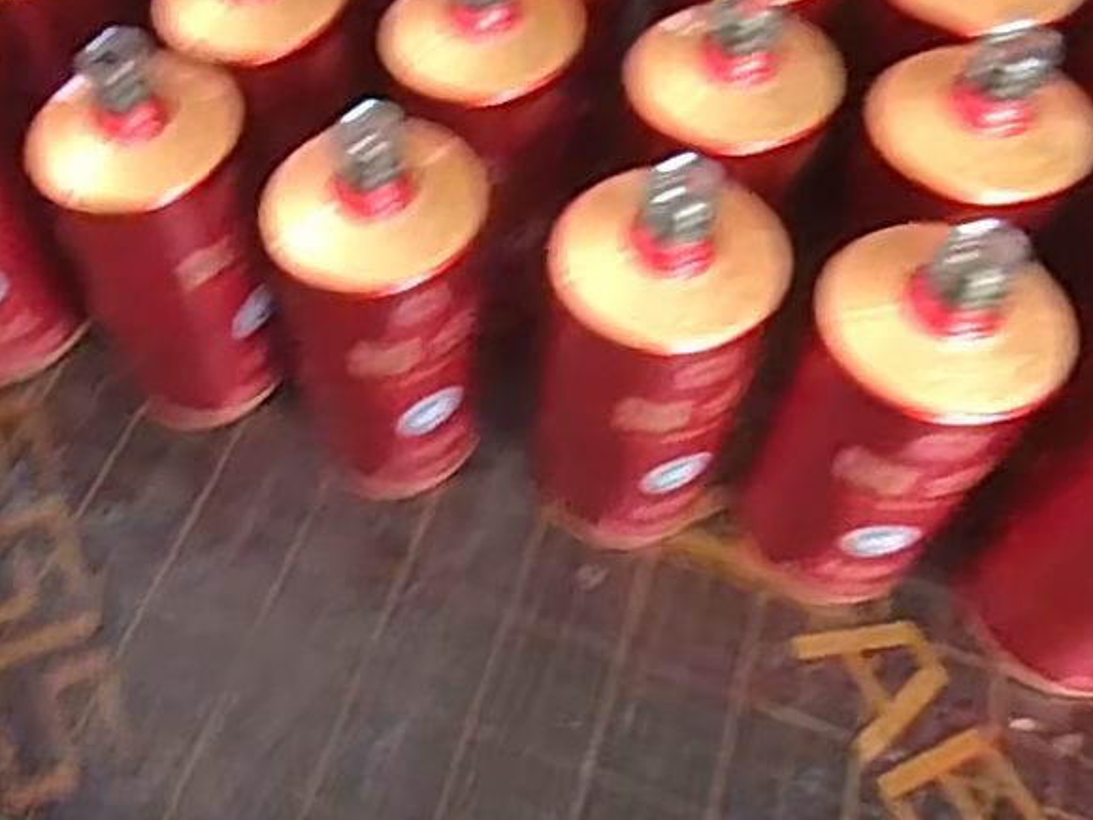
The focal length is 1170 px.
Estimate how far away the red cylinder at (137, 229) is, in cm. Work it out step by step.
Edges: (121, 25), (177, 428)
Physical size ≈ 17.9 cm
Size in the image = √((177 − 121)² + (428 − 25)²) = 407 px
Depth = focal length × physical size / size in the image = 1170 × 17.9 / 407 = 51.5 cm
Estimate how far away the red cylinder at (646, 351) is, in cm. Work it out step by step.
Edges: (712, 160), (571, 524)
Physical size ≈ 15.7 cm
Size in the image = √((712 − 571)² + (524 − 160)²) = 390 px
Depth = focal length × physical size / size in the image = 1170 × 15.7 / 390 = 47.1 cm
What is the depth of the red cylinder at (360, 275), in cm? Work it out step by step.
Edges: (388, 100), (362, 491)
Physical size ≈ 16.4 cm
Size in the image = √((388 − 362)² + (491 − 100)²) = 392 px
Depth = focal length × physical size / size in the image = 1170 × 16.4 / 392 = 48.9 cm
